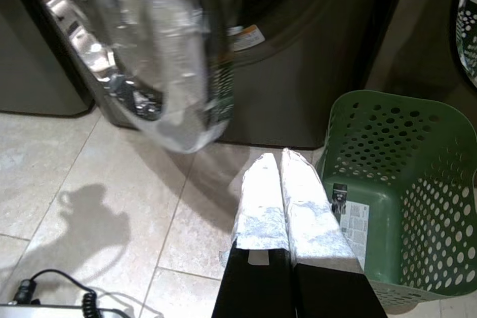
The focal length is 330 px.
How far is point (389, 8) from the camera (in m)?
0.58
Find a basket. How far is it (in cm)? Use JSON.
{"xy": [411, 194], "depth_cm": 81.5}
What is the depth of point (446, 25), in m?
0.56
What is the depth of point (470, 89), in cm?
64.7
